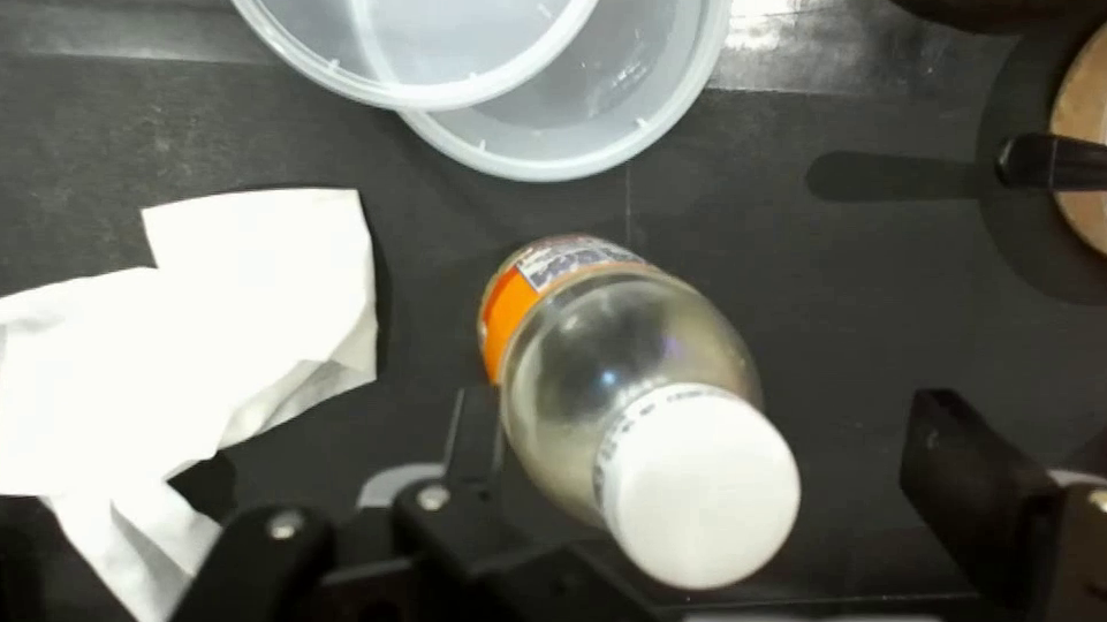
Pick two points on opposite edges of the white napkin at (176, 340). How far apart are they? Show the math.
True size ≈ 12.8 cm
Edge pixels: (44, 500), (303, 190)
Size in the image = √((303 − 44)² + (500 − 190)²) = 404 px
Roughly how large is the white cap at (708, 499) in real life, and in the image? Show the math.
True size ≈ 3.5 cm
Edge pixels: (623, 414), (768, 559)
Size in the image = √((768 − 623)² + (559 − 414)²) = 205 px
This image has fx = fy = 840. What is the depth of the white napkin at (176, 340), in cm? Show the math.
Distance = focal length × true size ÷ size in the image = 840 × 12.8 ÷ 404 = 26.6 cm
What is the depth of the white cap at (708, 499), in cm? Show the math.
Distance = focal length × true size ÷ size in the image = 840 × 3.5 ÷ 205 = 14.3 cm
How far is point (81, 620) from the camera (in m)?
0.293
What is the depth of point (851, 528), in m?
0.327
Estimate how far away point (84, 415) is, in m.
0.263
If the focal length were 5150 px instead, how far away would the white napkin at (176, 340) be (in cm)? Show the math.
Distance = focal length × true size ÷ size in the image = 5150 × 12.8 ÷ 404 = 163.2 cm
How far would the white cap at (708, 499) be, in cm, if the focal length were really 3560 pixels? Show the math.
Distance = focal length × true size ÷ size in the image = 3560 × 3.5 ÷ 205 = 60.8 cm
